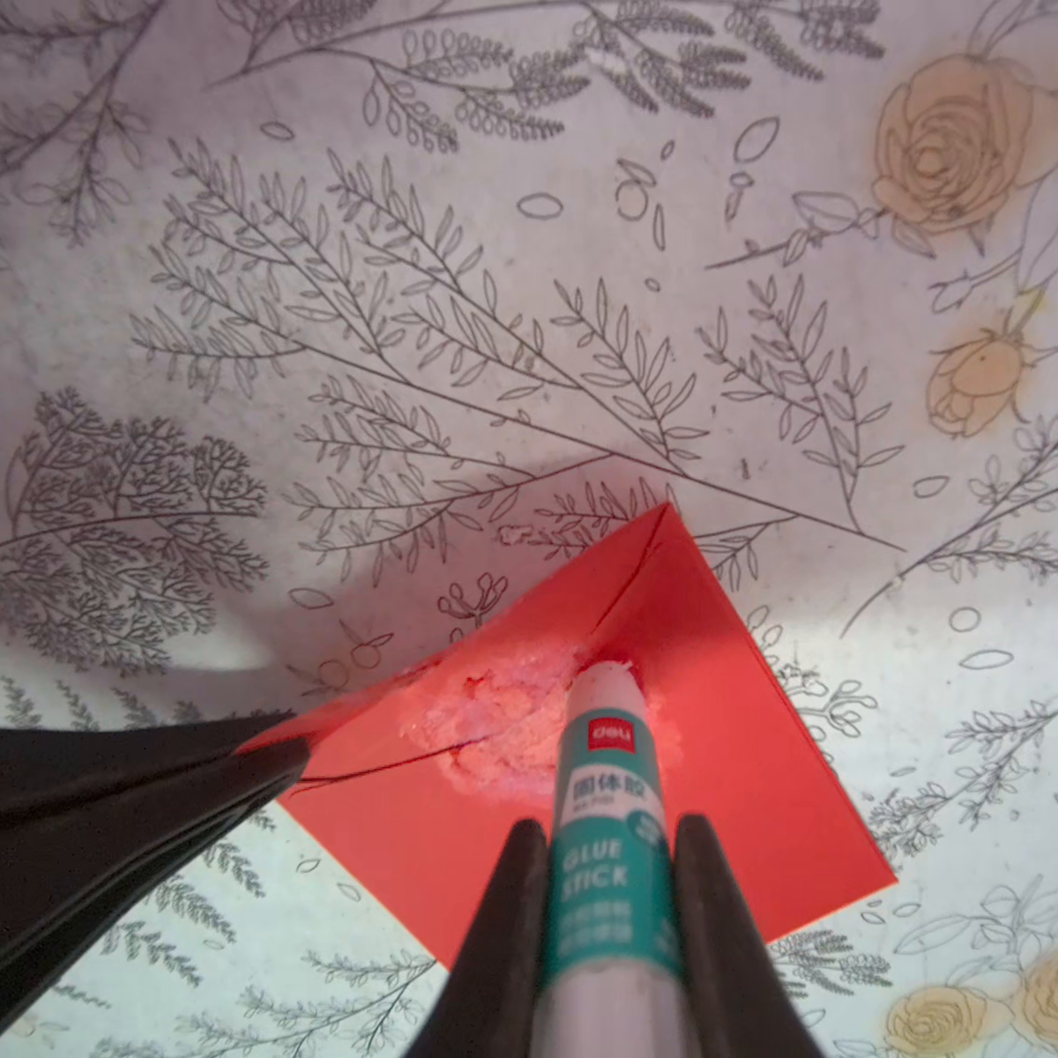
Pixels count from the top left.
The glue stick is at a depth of 6.0 centimetres.
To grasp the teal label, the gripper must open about 1.5 centimetres.
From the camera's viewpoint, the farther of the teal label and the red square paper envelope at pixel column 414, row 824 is the red square paper envelope.
